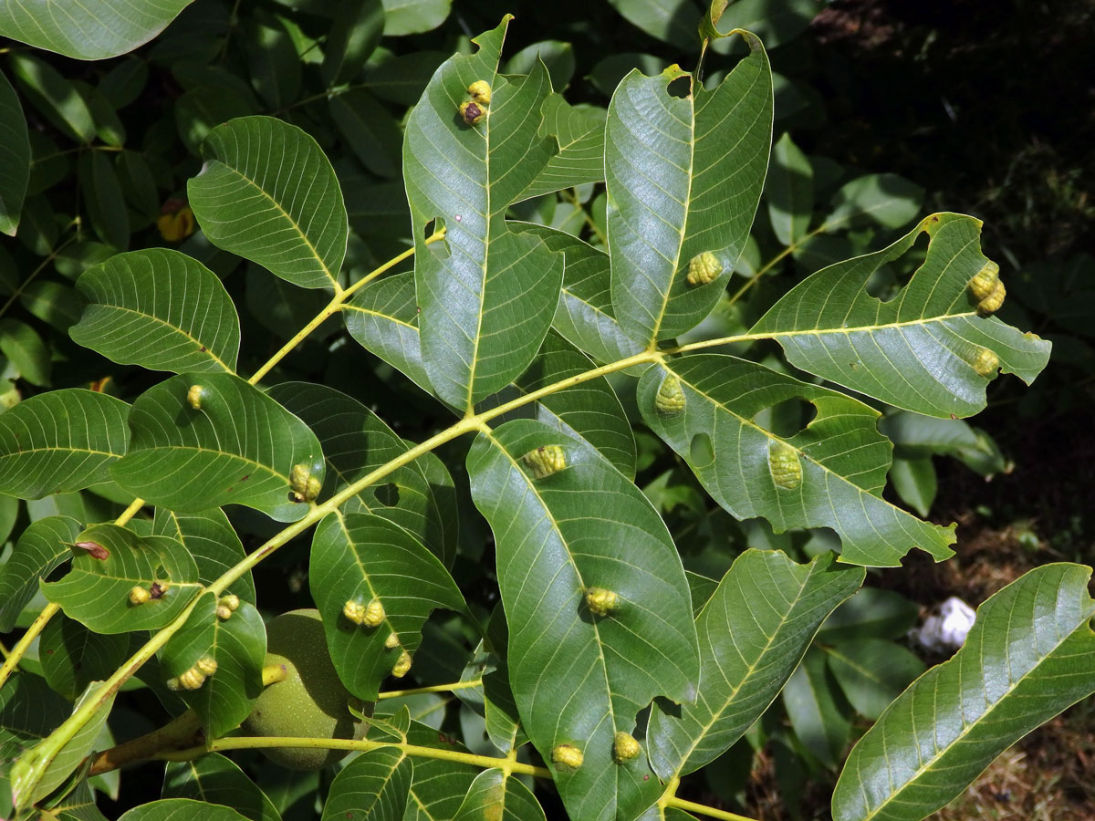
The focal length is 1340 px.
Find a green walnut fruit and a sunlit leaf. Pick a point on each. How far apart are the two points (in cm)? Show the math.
Green walnut fruit: pixel (303, 694), depth ≈ 38.1 cm
Sunlit leaf: pixel (787, 463), depth ≈ 35.4 cm
Offset in the image plane ≈ 14.8 cm
Depth offset = 38.1 − 35.4 = 2.7 cm
Distance = √(offset in the image plane² + depth offset²) = √(14.8² + 2.7²) = 15.0 cm
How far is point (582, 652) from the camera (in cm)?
33.6
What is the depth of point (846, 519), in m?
0.352
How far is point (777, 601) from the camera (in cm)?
36.8
